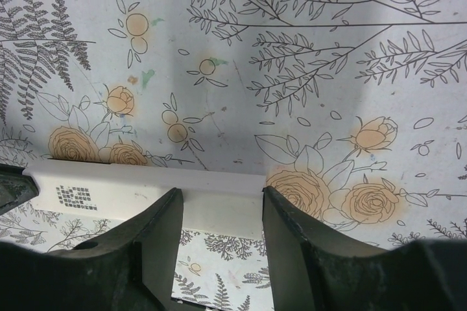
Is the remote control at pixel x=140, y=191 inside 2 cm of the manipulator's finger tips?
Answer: No
